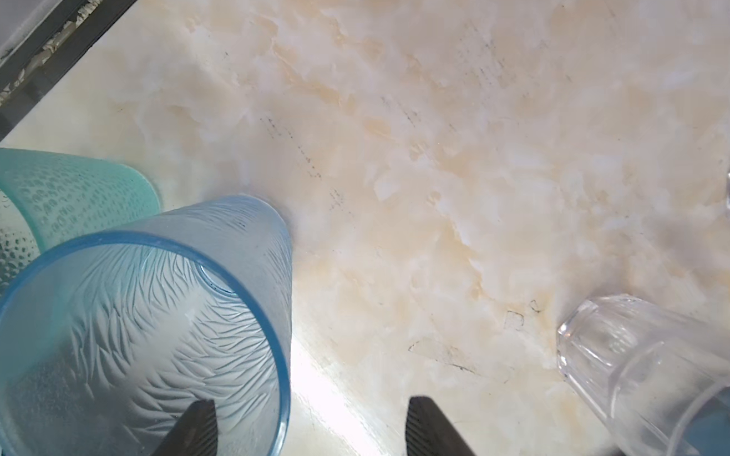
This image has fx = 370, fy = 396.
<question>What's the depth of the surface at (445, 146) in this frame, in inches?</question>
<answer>9.0in</answer>
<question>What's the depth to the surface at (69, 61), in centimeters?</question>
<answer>19.6cm</answer>
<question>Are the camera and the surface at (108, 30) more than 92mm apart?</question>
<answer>Yes</answer>
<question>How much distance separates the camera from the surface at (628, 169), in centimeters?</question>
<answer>24.5cm</answer>
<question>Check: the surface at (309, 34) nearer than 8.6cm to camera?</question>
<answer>No</answer>
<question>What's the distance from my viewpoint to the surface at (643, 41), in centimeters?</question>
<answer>23.1cm</answer>
